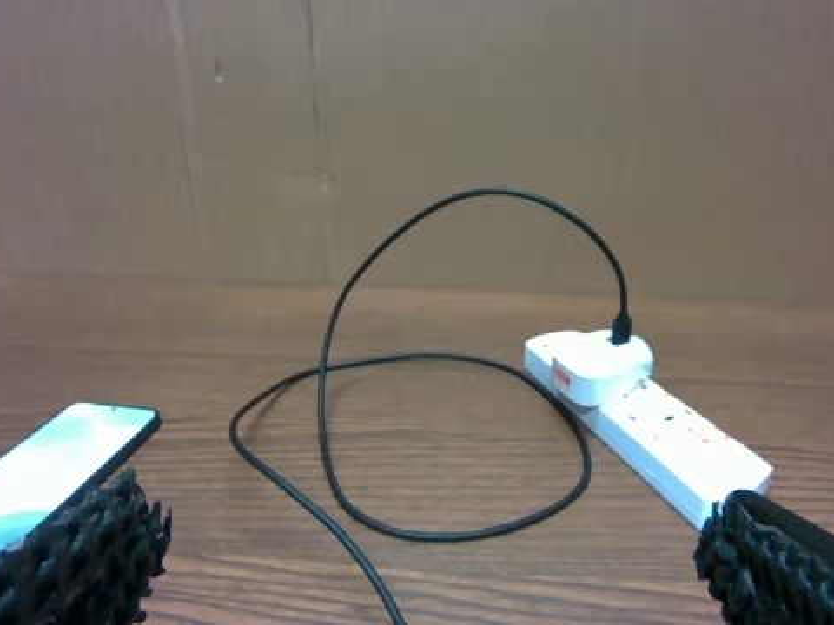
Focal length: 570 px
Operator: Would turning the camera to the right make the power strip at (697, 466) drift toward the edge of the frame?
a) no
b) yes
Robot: a
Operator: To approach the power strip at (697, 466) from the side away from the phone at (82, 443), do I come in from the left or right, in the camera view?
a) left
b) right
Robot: b
